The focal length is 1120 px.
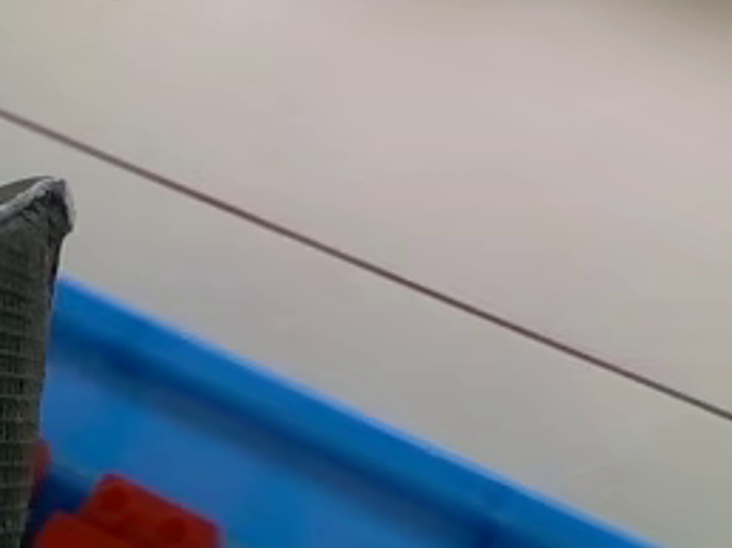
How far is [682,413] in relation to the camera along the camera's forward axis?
27.8 centimetres

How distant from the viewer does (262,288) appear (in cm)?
29.6

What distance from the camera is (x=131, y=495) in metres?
0.23

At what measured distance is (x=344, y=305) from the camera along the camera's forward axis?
295mm

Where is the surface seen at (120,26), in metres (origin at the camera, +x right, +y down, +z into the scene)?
(-0.080, -0.081, 0.358)

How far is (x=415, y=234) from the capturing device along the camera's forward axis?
312 millimetres

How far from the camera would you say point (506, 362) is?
28.6 centimetres

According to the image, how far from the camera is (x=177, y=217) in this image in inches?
12.21

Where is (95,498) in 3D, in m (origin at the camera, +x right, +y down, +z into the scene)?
(-0.055, 0.045, 0.233)

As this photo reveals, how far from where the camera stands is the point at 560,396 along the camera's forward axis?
0.28m

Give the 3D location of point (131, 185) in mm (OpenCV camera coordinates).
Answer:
(-66, -25, 316)

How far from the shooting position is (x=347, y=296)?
0.975 ft
